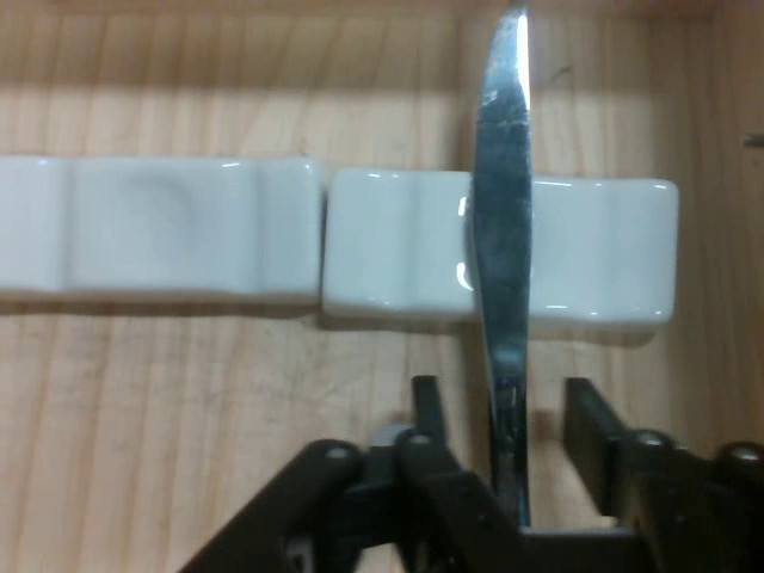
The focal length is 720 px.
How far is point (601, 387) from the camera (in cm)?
22.9
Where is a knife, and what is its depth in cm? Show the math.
Location: (499, 202)
Edge pixels: (473, 264), (529, 264)
Apparent size = 529 - 473 = 56 px
Physical size ≈ 1.7 cm
Distance from the camera = focal length * physical size / apparent size = 720 * 1.7 / 56 = 21.9 cm
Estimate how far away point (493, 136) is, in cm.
22.7
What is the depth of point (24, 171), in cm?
23.3
